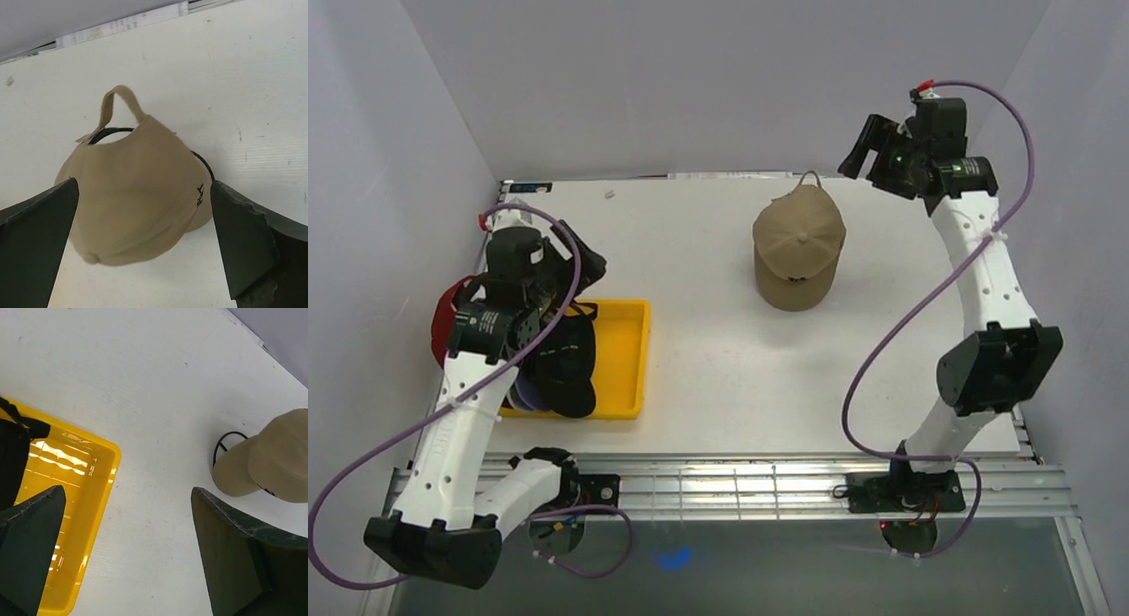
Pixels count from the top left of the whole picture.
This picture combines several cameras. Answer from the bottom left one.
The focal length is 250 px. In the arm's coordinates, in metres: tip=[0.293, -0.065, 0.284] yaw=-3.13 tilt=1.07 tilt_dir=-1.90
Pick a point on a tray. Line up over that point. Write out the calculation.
Tray: pixel (99, 477)
Where the gripper would land: (42, 488)
Error right in the picture ≈ 0.076 m
Error up in the picture ≈ 0.017 m
Picture right, in the arm's axes = (cos(yaw), sin(yaw)) = (cos(-3.13), sin(-3.13)) = (-1.000, -0.012)
Picture up, in the arm's axes = (-sin(yaw), cos(yaw)) = (0.012, -1.000)
Move = error right * picture right + error up * picture up = 0.076 * (-1.000, -0.012) + 0.017 * (0.012, -1.000) = (-0.076, -0.018) m
Goal = tip + move = (0.293, -0.065) + (-0.076, -0.018) = (0.217, -0.083) m
Length of the move = sqrt((-0.076)^2 + (-0.018)^2) = 0.078 m
Already lined up (within 0.02 m)? 0.078 >= 0.02, so no
